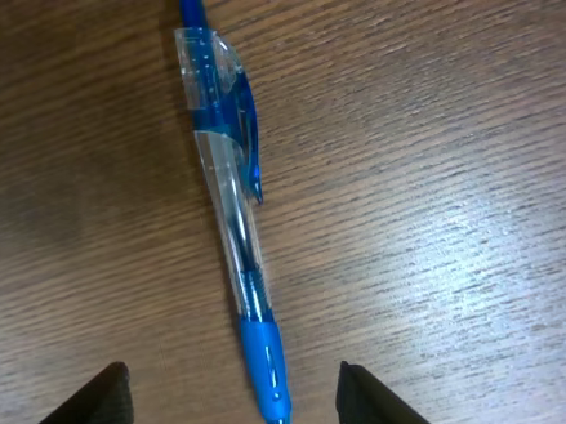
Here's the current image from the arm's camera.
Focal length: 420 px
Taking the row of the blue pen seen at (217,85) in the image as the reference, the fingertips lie below it.
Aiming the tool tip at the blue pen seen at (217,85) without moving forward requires 0.2 inches left and 2.4 inches up.
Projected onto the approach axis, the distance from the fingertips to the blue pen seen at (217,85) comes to 1.4 inches.
